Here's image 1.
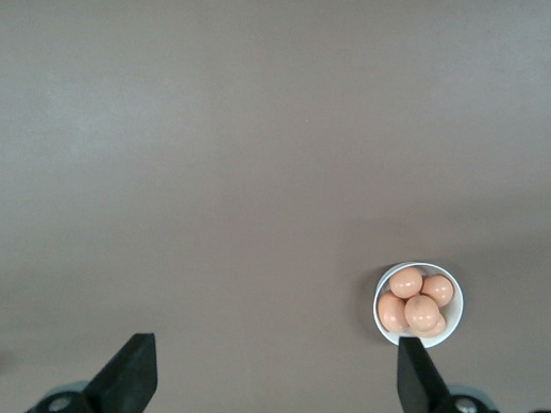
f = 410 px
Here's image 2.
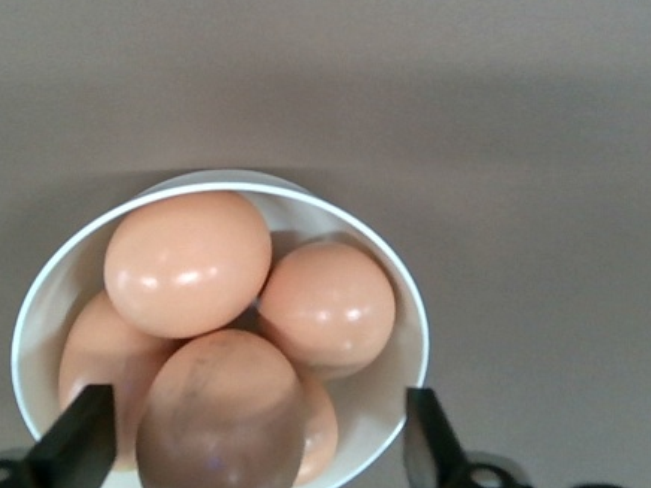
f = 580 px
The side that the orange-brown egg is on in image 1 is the right.
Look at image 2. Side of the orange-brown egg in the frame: left.
